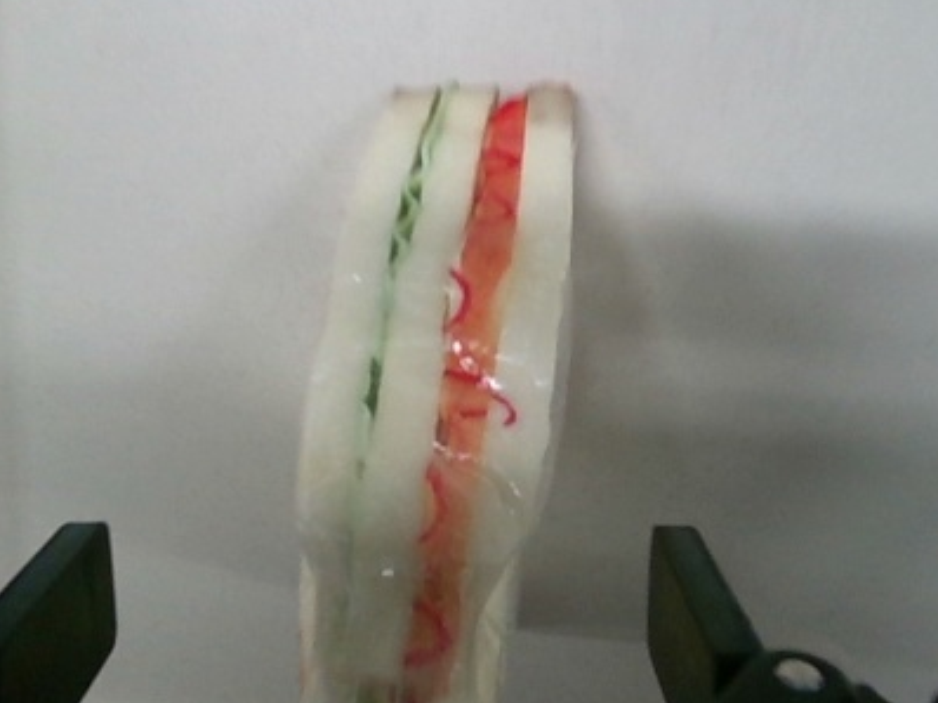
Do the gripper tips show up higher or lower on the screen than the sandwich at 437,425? lower
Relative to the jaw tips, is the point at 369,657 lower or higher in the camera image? lower
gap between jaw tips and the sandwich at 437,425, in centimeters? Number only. 2.2
